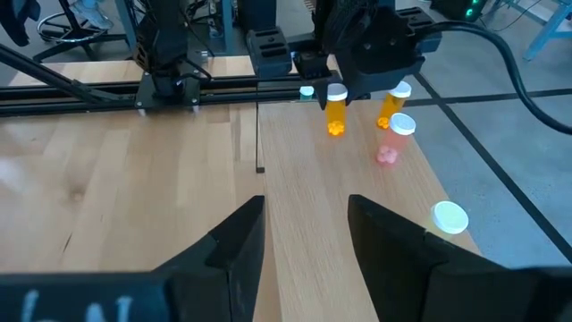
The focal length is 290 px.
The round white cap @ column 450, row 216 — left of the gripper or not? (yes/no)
no
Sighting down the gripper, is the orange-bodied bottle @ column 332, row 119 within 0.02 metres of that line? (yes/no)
no
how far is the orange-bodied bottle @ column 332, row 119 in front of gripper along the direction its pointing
Close to 0.252 metres.
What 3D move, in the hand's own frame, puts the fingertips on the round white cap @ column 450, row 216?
The hand-frame displacement from the fingertips to the round white cap @ column 450, row 216 is 0.118 metres right, 0.064 metres down and 0.095 metres forward.
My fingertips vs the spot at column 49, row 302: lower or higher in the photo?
The fingertips are higher in the photo.
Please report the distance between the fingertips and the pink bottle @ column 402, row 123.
My estimate: 0.218 metres.
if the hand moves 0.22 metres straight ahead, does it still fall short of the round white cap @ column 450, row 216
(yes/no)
no
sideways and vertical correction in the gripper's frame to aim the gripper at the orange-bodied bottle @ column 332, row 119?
The gripper should go 0.049 metres right and 0.024 metres down.
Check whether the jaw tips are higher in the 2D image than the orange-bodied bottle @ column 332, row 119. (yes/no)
No.
